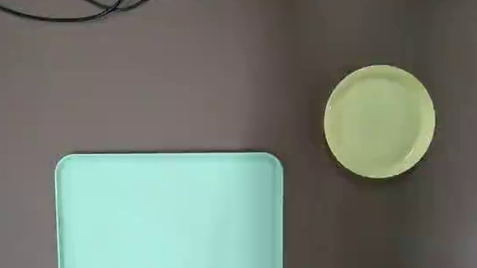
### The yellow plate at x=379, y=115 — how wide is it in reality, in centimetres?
18.5 cm

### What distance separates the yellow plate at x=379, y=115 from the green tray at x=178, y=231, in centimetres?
39.3 cm

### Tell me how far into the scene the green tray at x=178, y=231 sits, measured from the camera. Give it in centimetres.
57.8 cm

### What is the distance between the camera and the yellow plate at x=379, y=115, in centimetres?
56.8 cm

